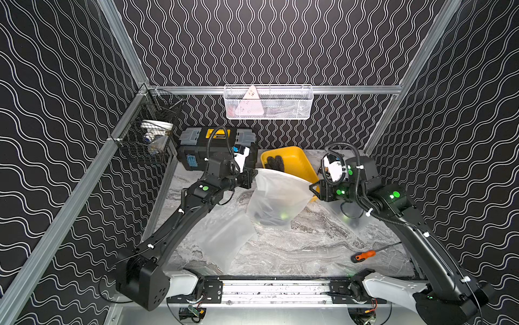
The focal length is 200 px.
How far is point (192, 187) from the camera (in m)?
0.559
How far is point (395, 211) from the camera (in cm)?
44.0
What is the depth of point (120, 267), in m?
0.409
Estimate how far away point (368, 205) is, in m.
0.482
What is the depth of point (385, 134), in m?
1.102
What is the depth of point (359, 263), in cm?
82.5
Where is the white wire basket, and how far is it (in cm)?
(244, 101), 91.7 cm
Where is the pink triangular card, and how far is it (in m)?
(250, 104), 0.880 m
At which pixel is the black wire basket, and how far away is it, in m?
(147, 132), 0.882 m
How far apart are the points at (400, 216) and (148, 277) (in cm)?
53.4
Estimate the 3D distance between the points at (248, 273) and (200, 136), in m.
0.687
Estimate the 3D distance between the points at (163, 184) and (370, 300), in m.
1.108
